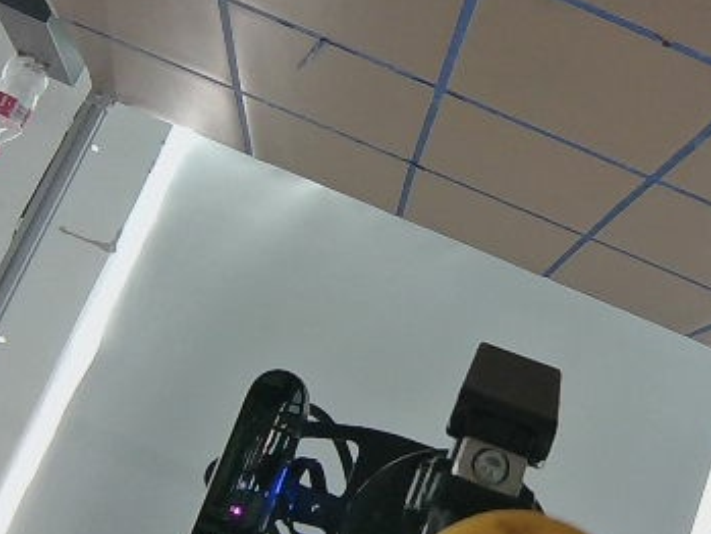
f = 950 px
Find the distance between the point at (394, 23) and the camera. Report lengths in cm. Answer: 87.7 cm
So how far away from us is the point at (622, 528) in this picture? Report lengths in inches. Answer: 94.2 in
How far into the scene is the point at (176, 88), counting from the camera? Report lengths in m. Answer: 1.286 m
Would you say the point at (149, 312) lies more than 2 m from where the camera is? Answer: Yes
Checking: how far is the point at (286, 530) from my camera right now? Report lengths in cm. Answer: 37.6 cm
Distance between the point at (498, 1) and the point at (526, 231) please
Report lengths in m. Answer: 0.530 m
